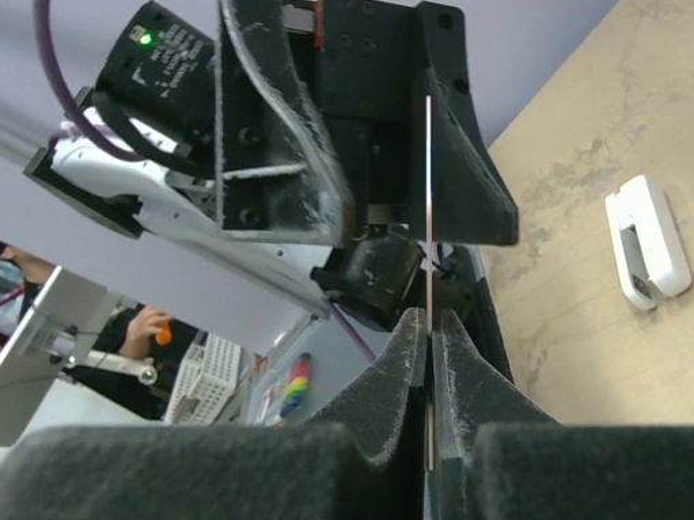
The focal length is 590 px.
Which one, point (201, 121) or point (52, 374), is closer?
point (201, 121)

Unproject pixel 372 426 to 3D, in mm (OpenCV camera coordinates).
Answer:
(3, 21, 76)

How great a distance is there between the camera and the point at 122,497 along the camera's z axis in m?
0.03

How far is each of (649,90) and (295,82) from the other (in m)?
0.42

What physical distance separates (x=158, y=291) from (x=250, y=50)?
93.4 centimetres

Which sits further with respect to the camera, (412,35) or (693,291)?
(693,291)

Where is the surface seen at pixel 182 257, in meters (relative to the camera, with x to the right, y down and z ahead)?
(-0.265, -0.004, 1.021)

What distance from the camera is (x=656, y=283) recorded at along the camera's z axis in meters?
0.35

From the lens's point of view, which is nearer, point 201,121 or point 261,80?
point 261,80

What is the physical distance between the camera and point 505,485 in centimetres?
3.1

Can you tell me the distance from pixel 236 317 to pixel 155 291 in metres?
0.14

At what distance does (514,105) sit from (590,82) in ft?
0.51

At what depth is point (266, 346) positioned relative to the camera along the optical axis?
1.17 m

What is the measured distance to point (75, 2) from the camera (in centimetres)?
70.3

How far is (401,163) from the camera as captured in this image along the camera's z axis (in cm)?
25.8

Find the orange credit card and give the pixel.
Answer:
[429,194]

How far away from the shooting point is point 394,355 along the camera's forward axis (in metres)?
0.11

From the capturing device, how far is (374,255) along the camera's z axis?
0.51 m
